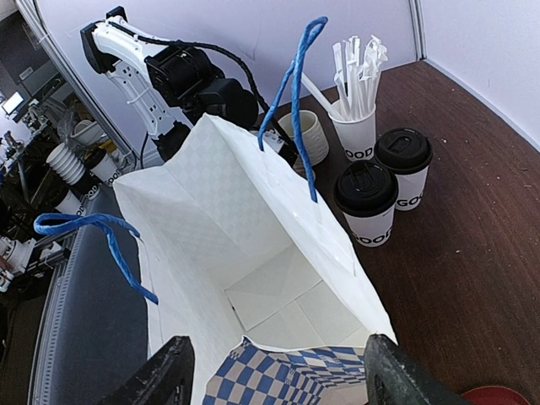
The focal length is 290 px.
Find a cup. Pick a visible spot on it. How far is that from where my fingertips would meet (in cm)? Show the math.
Where the fingertips would meet: pixel (278, 353), depth: about 9.2 cm
Cup: pixel (366, 187), depth: about 35.0 cm
Ahead = object depth - fingertip depth = 35.0 - 9.2 = 25.8 cm
Right of the fingertips: about 11.5 cm
Down from the fingertips: about -7.1 cm
Distance = sqrt(ahead^2 + right^2 + down^2) = sqrt(25.8^2 + 11.5^2 + (-7.1)^2) = 29.1 cm
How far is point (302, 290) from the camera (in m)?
0.423
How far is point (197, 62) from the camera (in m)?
0.360
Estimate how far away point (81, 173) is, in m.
0.805
